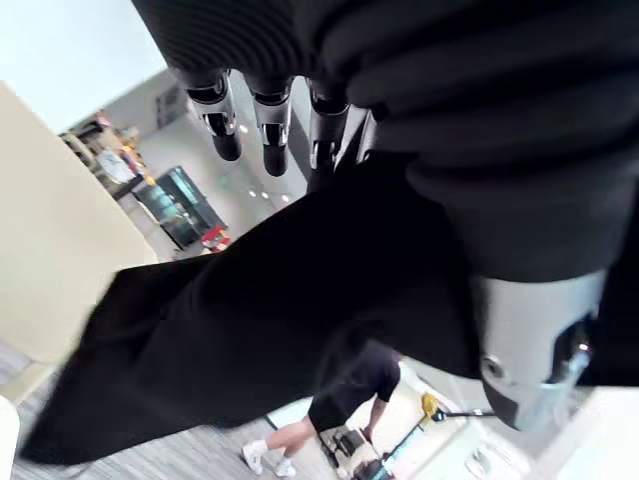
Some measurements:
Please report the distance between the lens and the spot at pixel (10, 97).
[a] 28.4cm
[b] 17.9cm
a
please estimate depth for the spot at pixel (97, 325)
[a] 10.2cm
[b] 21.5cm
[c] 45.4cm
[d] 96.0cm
a
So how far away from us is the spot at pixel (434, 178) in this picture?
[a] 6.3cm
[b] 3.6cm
a
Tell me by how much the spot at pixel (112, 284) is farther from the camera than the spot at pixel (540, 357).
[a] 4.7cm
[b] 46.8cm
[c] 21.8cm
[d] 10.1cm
a
